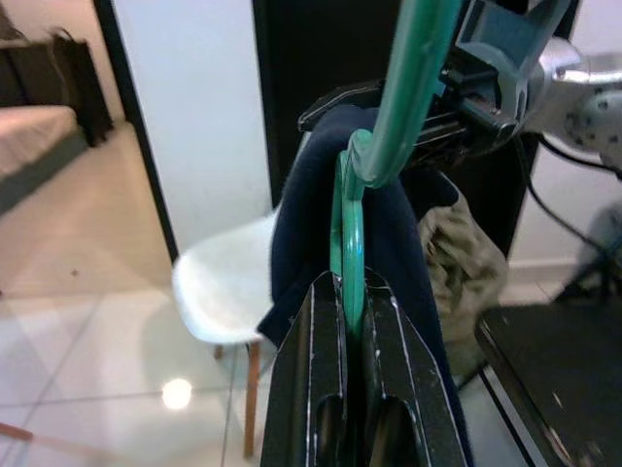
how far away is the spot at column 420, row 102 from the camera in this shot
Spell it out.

Sixty-two millimetres

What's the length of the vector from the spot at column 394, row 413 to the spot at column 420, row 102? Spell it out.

Fifty millimetres

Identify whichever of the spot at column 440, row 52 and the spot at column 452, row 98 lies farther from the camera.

The spot at column 452, row 98

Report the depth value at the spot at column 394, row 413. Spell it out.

Sixty-four millimetres

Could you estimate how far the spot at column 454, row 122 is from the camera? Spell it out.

Two hundred four millimetres

